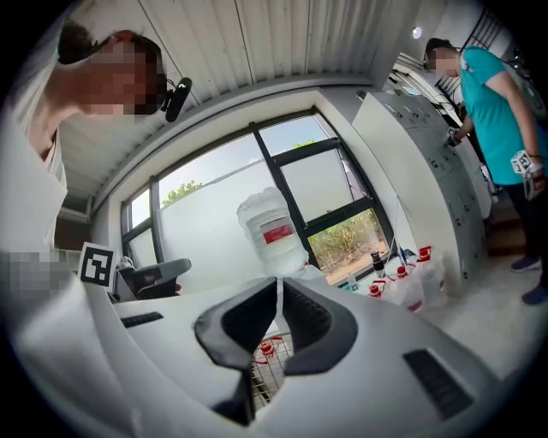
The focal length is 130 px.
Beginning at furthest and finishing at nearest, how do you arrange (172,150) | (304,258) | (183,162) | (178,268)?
(183,162) > (172,150) > (304,258) > (178,268)

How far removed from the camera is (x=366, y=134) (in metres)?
0.950

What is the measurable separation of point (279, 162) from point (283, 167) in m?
0.076

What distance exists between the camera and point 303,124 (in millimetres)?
1537

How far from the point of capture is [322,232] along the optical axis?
1292 millimetres

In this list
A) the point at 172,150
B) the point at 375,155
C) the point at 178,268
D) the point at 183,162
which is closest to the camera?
the point at 178,268

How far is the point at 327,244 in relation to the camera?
1275mm

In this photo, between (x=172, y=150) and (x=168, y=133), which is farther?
(x=172, y=150)

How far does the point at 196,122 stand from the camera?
1.218 m

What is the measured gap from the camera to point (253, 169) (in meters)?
1.404

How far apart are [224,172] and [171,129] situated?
0.884 meters

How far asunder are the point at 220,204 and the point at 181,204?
574mm

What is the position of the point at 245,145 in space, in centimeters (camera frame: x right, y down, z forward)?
(-38.5, -88.2, 148.9)

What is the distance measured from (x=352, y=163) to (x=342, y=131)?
0.404m

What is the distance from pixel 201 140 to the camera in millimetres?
1400

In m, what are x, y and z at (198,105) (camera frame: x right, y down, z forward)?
(-0.953, -1.354, 1.150)

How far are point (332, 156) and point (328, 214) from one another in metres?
0.743

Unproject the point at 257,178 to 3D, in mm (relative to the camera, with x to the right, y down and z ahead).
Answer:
(-204, -412, 1382)

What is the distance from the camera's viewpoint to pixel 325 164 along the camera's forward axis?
1378mm

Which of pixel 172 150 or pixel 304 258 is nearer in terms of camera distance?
pixel 304 258

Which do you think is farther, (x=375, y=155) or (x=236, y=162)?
(x=236, y=162)

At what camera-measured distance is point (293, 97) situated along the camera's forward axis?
126.0 cm

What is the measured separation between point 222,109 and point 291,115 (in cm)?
91.1
